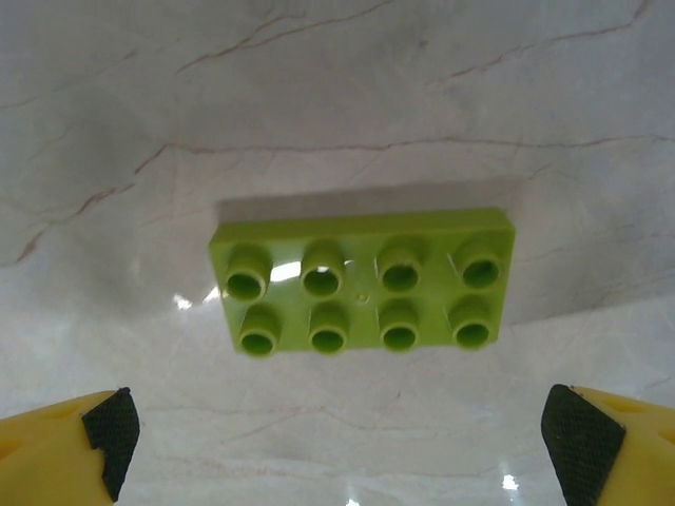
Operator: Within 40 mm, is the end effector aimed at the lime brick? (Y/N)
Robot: Y
